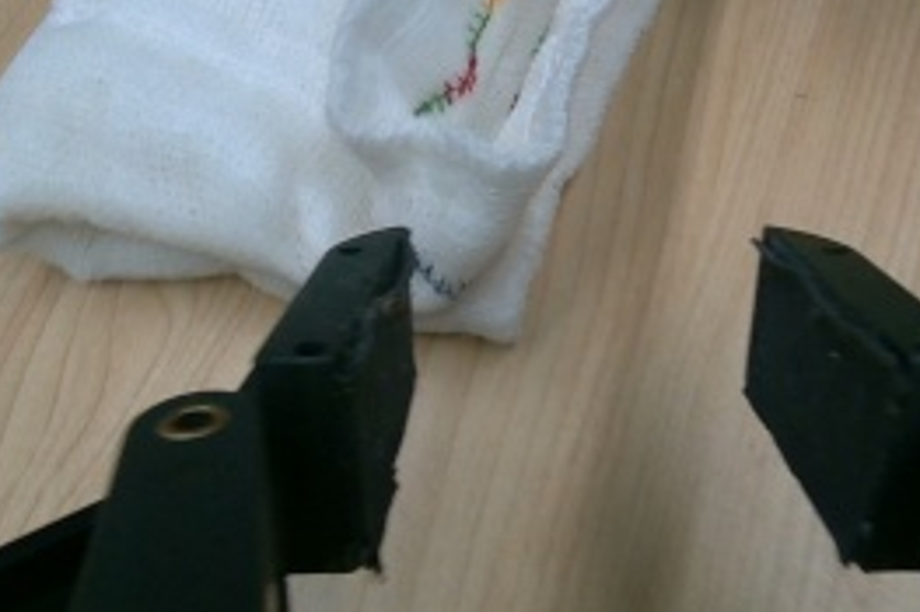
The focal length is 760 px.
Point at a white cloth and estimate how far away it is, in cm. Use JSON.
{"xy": [225, 134], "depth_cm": 14.2}
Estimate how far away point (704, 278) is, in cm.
15.6
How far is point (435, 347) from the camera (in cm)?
15.5
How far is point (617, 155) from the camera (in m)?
0.17
